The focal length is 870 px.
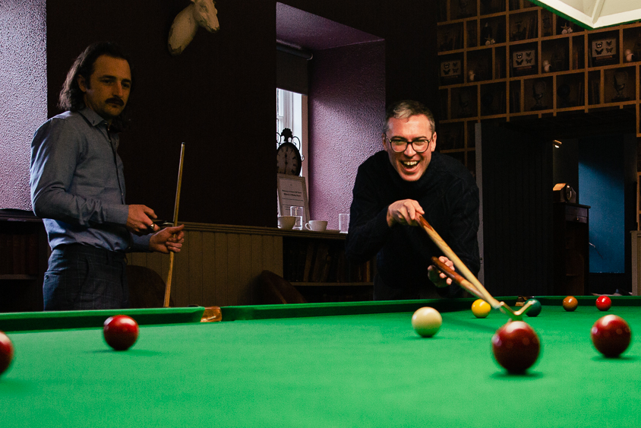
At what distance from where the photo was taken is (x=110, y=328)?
5.47ft

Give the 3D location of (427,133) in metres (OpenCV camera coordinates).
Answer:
(0.47, -0.35, 3.85)

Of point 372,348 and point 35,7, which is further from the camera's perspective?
point 35,7

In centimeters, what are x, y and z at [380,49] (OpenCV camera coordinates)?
(54, -143, 781)

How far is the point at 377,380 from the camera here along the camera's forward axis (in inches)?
43.2

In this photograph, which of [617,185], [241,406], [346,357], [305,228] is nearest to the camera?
[241,406]

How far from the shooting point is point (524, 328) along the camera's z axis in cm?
118

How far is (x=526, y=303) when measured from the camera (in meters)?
2.86

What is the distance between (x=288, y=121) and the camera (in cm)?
797

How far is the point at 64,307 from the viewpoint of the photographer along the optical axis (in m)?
3.69

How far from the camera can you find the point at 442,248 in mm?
3161

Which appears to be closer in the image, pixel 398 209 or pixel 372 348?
pixel 372 348

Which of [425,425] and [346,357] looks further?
[346,357]

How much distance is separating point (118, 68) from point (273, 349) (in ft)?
8.53

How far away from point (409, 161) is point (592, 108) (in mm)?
4163

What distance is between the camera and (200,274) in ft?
19.1

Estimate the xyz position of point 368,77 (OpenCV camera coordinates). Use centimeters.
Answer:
(44, -119, 784)

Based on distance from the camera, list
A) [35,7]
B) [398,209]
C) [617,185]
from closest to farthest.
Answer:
[398,209] → [35,7] → [617,185]

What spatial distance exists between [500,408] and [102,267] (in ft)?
10.4

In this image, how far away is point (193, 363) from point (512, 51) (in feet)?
23.3

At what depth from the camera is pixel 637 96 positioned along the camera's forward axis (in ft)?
23.7

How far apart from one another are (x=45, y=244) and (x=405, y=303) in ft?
8.95

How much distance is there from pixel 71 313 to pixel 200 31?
13.8 ft
